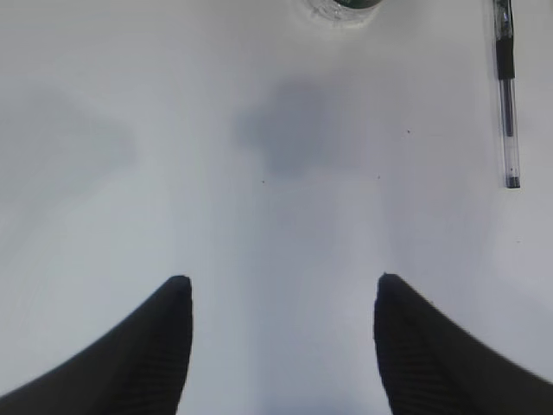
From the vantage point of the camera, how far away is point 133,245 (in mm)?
273

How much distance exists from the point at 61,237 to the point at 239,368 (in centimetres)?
14.3

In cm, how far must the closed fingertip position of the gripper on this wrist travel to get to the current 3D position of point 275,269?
17.3

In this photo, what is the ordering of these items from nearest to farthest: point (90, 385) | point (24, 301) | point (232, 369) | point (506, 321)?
point (90, 385) → point (24, 301) → point (232, 369) → point (506, 321)

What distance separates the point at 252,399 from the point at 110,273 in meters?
0.128

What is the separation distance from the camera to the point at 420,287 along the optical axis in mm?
316

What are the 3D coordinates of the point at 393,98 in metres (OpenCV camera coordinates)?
(0.084, -0.069, 0.309)

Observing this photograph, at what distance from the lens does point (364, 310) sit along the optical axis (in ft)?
1.005

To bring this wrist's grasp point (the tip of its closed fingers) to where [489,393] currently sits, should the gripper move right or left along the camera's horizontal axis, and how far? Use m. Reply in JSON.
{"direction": "right", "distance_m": 0.030}

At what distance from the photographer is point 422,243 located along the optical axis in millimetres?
316

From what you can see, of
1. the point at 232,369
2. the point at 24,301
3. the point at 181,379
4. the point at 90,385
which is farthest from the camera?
the point at 232,369

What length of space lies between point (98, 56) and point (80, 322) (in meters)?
0.166

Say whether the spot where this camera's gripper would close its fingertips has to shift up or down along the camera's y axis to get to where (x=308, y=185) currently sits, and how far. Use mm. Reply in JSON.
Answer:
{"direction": "up", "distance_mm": 37}

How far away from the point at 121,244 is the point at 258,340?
0.366 ft

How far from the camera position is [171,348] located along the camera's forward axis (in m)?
0.099

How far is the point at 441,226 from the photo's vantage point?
0.319m

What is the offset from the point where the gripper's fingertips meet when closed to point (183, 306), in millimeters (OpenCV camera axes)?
(-26, -3, -14)

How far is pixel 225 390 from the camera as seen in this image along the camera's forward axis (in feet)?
0.939

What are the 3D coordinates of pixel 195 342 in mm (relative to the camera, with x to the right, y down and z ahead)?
(-54, 99, 281)

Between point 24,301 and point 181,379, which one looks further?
point 24,301

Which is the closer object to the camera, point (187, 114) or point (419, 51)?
point (187, 114)

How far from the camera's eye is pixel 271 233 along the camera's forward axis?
11.47 inches

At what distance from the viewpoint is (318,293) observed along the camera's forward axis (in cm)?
29.9

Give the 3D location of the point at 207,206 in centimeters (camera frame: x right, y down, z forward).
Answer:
(-4.6, 0.9, 28.2)

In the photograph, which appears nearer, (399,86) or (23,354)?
(23,354)

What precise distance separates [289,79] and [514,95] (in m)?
0.178

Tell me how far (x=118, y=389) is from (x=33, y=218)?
22.7cm
